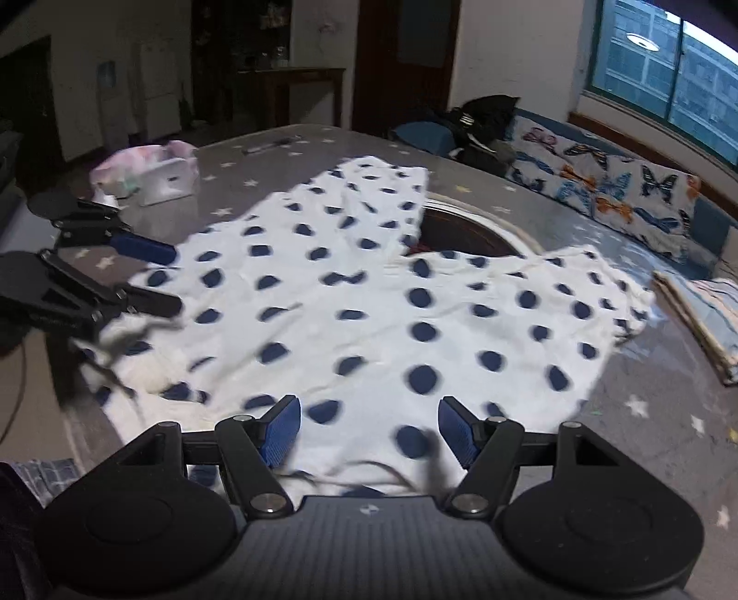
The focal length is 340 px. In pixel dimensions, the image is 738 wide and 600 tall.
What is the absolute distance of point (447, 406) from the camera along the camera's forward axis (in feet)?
0.385

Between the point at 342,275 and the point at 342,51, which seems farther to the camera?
the point at 342,51

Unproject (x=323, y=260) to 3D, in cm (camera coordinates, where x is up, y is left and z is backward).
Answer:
(5.5, 4.5, -32.3)

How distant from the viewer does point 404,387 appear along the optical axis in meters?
0.222

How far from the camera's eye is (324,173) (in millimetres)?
500

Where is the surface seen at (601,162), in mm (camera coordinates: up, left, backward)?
(831, -1231, -1387)

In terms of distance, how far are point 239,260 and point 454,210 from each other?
0.286 metres

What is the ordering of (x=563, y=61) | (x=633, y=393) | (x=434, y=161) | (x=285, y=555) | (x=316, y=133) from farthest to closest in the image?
(x=563, y=61)
(x=316, y=133)
(x=434, y=161)
(x=633, y=393)
(x=285, y=555)

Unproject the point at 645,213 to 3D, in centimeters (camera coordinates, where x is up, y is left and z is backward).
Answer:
(54.7, -142.8, -129.0)

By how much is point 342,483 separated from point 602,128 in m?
2.500

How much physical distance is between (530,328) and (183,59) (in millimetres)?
5484

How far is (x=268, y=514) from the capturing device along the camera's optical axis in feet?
0.180

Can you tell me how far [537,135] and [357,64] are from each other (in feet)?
5.513

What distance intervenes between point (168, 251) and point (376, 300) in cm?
17.3

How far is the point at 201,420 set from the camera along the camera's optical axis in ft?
0.615

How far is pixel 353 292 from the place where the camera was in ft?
0.950

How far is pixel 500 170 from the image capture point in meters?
1.480

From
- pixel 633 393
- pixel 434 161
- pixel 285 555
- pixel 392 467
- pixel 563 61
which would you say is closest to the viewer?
pixel 285 555

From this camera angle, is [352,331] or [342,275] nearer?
[352,331]

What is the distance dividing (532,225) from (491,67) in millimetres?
2040

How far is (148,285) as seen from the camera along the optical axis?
27.6cm

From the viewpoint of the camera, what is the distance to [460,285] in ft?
1.016

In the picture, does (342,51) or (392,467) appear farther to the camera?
(342,51)
